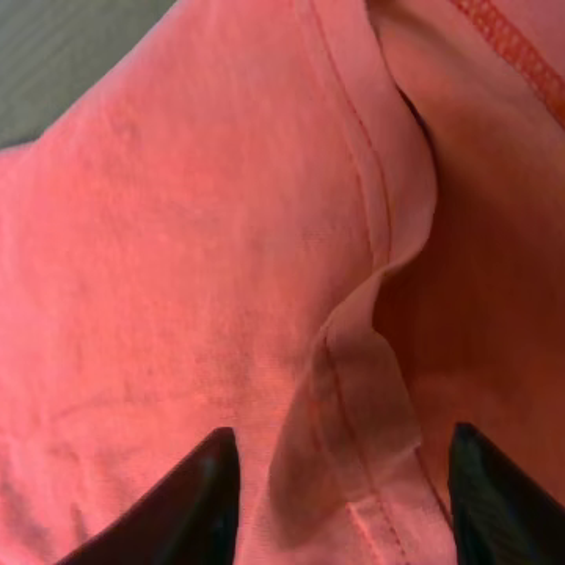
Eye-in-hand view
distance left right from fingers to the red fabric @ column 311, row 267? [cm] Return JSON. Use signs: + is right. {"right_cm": -0.7}
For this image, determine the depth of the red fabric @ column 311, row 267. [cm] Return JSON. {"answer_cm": 12.3}
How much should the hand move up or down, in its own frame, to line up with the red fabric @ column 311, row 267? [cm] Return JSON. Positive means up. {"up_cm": 2.3}
